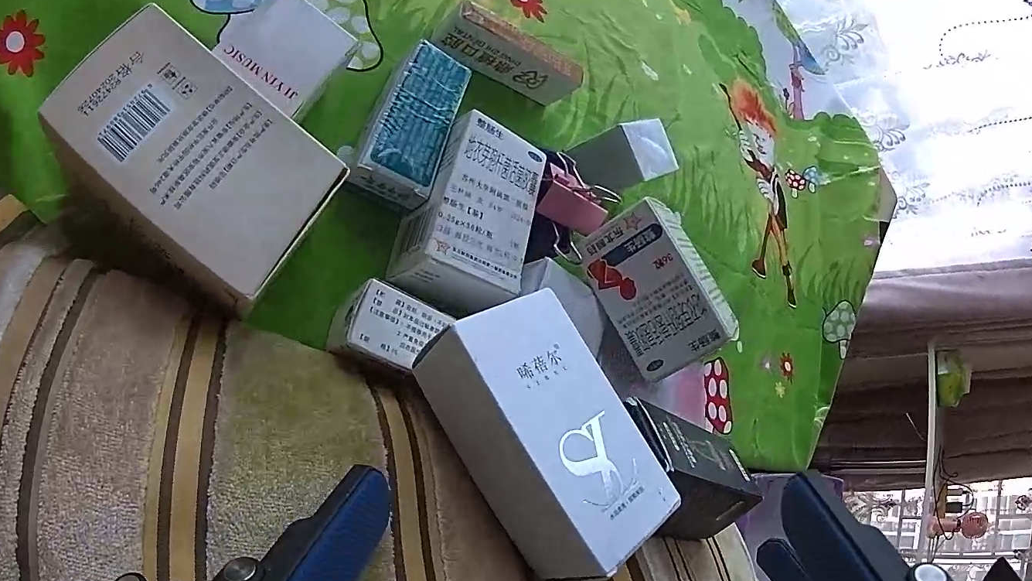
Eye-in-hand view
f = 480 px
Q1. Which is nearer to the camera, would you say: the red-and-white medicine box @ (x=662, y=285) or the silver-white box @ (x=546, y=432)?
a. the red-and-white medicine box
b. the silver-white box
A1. b

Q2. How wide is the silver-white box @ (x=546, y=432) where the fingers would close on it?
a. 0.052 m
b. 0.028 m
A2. a

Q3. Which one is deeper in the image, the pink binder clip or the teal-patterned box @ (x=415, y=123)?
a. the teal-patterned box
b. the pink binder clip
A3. b

